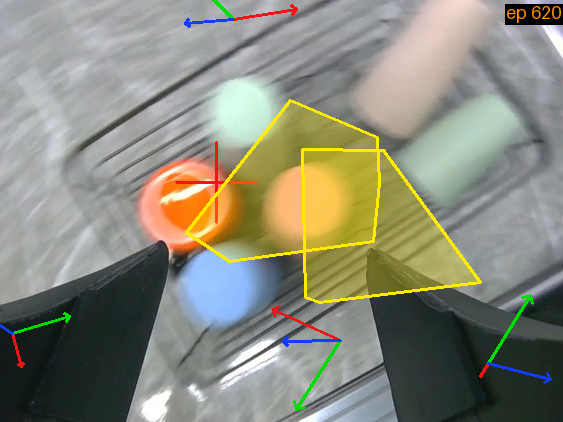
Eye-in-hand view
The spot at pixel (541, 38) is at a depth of 46 centimeters.
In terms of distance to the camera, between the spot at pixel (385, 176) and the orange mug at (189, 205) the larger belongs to the spot at pixel (385, 176).
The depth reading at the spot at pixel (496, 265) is 43 centimeters.
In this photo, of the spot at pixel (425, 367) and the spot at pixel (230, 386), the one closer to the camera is the spot at pixel (425, 367).
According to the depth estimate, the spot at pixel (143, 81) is 45 centimeters from the camera.
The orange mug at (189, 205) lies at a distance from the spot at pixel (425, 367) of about 26 centimeters.
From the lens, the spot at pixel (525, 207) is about 43 centimeters away.
